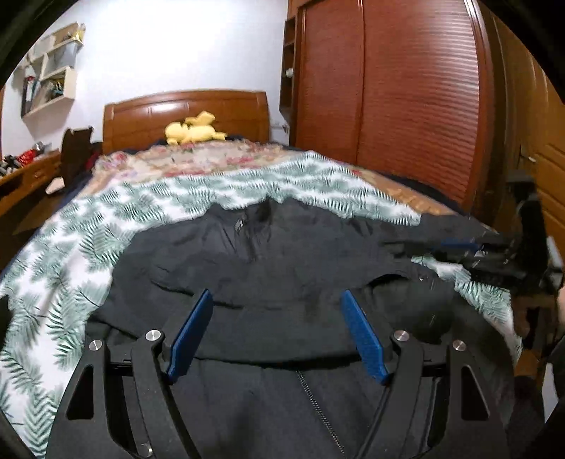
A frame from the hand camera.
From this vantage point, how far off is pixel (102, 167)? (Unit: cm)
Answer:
96.4
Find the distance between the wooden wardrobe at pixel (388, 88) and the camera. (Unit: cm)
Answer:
73.6
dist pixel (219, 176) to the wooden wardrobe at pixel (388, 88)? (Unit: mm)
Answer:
863
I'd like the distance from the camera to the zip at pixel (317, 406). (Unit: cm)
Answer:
13.6
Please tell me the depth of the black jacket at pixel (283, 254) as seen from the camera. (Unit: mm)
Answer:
351
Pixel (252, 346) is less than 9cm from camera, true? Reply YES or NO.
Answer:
NO
